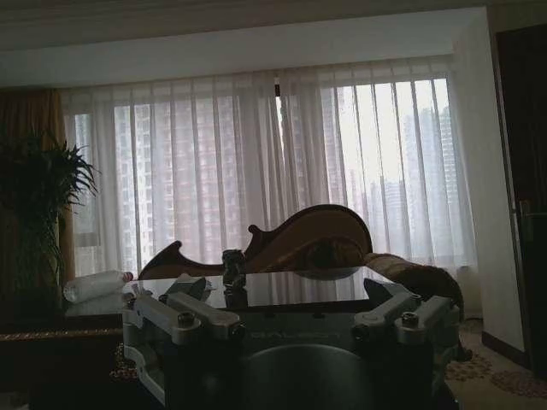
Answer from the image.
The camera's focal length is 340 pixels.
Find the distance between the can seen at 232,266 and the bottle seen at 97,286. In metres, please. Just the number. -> 0.36
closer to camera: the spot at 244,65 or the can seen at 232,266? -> can seen at 232,266
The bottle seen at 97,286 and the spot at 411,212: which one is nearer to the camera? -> bottle seen at 97,286
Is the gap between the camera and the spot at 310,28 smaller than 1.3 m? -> no
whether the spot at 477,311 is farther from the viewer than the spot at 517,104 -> yes
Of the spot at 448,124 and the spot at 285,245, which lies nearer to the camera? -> spot at 285,245
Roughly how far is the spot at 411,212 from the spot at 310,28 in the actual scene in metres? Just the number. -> 1.70
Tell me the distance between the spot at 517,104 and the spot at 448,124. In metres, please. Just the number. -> 1.04
